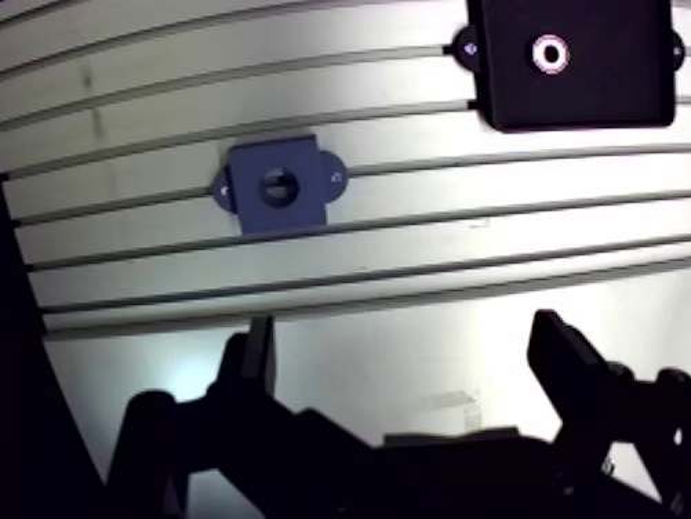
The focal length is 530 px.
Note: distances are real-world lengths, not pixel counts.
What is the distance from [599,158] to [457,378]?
265 mm

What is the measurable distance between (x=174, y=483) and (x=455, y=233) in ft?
1.373

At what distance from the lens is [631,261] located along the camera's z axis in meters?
0.505

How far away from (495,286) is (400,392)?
0.146m

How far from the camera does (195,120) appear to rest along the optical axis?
0.438 m

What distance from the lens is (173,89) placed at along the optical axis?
17.06 inches

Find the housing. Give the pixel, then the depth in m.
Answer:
(279,187), 0.460 m

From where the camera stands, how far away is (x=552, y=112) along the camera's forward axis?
0.443 metres

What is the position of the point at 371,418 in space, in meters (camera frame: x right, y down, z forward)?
(0.029, 0.169, 0.547)

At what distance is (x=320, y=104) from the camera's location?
0.438 m

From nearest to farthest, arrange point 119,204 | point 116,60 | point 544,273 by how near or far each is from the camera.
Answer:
point 116,60 → point 119,204 → point 544,273

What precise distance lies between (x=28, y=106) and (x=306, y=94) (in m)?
0.267

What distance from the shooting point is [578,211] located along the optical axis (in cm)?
48.3

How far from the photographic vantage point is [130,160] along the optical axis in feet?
1.470

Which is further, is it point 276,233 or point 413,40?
point 276,233

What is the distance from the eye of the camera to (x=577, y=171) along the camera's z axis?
1.535ft

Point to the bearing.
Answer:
(549, 51)

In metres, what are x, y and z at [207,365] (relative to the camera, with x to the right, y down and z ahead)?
(-0.139, 0.107, 0.516)

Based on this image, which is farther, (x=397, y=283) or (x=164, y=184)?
(x=397, y=283)
